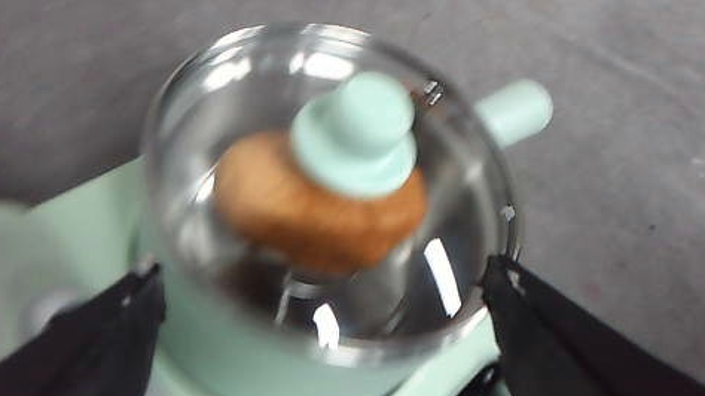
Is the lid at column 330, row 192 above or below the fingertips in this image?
above
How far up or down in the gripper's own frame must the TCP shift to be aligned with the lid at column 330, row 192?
down 52 millimeters
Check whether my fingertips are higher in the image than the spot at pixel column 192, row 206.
no
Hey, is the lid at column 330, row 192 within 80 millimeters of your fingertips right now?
no
